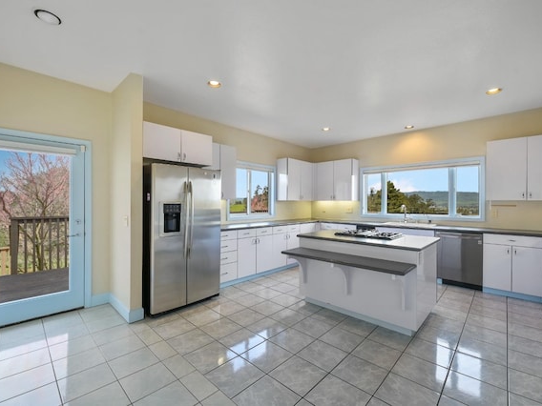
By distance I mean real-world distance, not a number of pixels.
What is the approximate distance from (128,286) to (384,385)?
9.04 feet

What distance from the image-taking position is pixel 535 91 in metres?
3.17

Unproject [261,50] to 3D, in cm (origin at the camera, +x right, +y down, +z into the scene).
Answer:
(-8, -147, 246)

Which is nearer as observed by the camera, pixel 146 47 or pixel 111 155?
pixel 146 47

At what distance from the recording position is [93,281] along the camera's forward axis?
3.43 metres

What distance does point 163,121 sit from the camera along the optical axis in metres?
4.01

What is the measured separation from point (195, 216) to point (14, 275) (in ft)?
6.62

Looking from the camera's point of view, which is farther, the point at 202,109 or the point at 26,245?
the point at 202,109

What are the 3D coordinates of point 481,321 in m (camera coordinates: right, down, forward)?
(2.44, 1.37, 2.89)

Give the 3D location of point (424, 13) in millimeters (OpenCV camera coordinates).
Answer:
(1166, -1439, 1913)

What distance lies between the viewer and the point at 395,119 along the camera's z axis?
14.2 feet

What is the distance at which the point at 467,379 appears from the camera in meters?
1.96

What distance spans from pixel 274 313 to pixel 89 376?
1861mm

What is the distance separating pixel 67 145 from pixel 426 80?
4368mm

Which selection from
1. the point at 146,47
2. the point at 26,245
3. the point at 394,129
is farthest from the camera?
the point at 394,129

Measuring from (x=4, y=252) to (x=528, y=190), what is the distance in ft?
22.2

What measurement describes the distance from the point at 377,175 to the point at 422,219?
132cm

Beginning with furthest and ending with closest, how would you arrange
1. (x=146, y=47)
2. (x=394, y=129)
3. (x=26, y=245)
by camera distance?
(x=394, y=129)
(x=26, y=245)
(x=146, y=47)

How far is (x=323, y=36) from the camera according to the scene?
2229 mm

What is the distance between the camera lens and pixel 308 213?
6765 millimetres

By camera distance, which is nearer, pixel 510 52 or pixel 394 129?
pixel 510 52

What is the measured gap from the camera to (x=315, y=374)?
2.08 meters

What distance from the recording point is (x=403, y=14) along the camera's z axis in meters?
1.93
